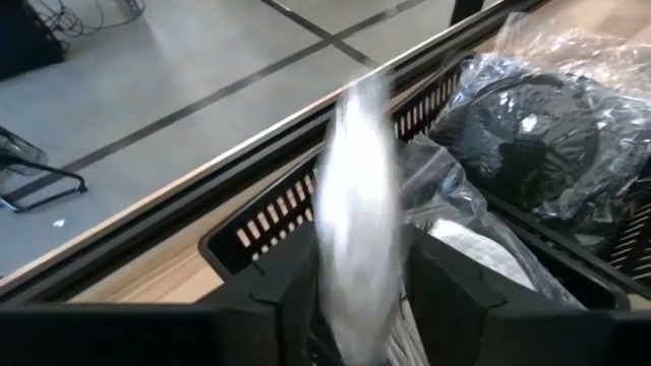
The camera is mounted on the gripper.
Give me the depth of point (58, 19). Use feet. 6.8 ft
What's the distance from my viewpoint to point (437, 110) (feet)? 0.8 ft
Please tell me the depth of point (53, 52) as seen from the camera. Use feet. 6.4 ft
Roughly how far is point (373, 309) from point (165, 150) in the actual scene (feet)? 5.2 ft
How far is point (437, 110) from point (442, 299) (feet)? 0.7 ft
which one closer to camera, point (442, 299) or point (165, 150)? Point (442, 299)
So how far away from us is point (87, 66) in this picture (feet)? 6.4 ft
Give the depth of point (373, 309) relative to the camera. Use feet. 0.3 ft
